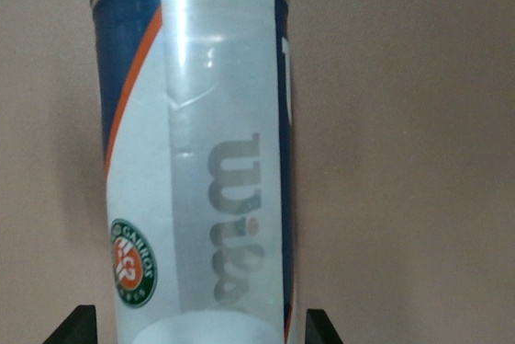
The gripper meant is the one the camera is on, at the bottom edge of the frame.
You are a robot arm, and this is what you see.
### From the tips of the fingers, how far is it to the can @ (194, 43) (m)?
0.122

